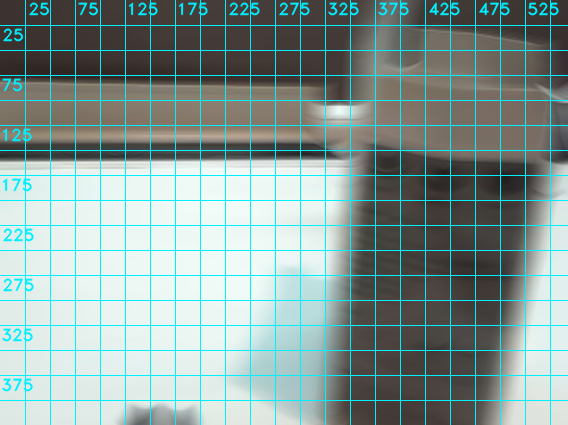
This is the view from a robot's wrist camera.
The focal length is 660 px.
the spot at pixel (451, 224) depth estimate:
289 millimetres
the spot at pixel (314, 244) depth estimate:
539 millimetres
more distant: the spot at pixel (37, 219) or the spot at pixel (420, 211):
the spot at pixel (37, 219)
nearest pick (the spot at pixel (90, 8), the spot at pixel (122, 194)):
the spot at pixel (122, 194)
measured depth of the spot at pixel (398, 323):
316 millimetres
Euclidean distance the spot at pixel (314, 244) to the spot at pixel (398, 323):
227 millimetres
